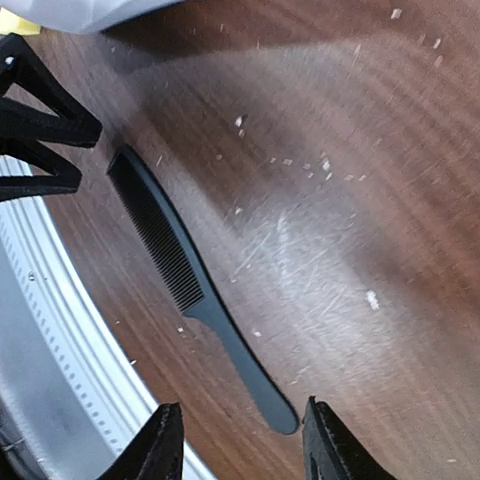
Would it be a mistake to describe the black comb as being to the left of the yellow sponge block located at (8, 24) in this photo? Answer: yes
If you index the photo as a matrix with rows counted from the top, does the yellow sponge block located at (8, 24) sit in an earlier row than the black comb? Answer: yes
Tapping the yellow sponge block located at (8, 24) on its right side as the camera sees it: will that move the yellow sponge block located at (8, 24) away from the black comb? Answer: yes
